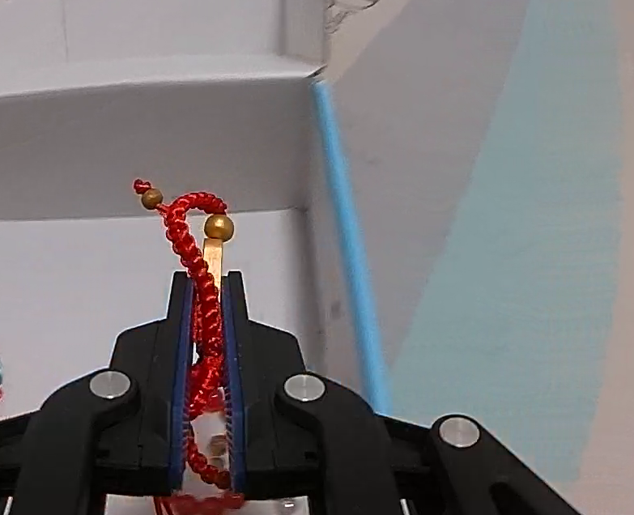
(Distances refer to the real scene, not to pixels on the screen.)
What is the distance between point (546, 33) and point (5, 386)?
0.67 meters

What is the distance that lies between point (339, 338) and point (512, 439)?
14.5cm

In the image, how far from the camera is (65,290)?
0.31 meters

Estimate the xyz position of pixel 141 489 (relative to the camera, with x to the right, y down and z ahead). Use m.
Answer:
(-0.024, 0.035, 0.065)

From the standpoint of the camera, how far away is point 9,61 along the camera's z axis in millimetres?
415

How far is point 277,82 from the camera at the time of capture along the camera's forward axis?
259 mm

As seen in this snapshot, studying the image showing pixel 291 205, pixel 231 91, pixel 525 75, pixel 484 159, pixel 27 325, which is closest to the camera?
pixel 231 91

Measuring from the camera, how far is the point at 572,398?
0.968 feet

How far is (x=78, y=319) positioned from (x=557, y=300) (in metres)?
0.33

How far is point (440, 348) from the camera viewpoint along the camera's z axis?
311mm

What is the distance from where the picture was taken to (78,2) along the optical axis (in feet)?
1.32

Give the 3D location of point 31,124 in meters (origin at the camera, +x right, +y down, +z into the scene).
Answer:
(-0.169, -0.076, 0.255)

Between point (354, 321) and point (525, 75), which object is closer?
point (354, 321)

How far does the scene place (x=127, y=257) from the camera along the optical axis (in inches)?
12.85

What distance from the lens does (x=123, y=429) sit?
2.77 inches

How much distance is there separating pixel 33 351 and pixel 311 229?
203 millimetres

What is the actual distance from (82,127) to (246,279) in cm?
14.3

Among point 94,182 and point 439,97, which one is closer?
point 94,182

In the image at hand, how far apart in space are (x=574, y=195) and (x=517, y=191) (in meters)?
0.06

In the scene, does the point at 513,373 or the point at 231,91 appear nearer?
the point at 231,91

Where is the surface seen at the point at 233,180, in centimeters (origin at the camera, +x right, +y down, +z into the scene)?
(-5.5, -5.0, 32.3)

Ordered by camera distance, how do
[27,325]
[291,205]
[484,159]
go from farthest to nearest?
[484,159] > [291,205] > [27,325]

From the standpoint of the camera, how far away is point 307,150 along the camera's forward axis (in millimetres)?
305
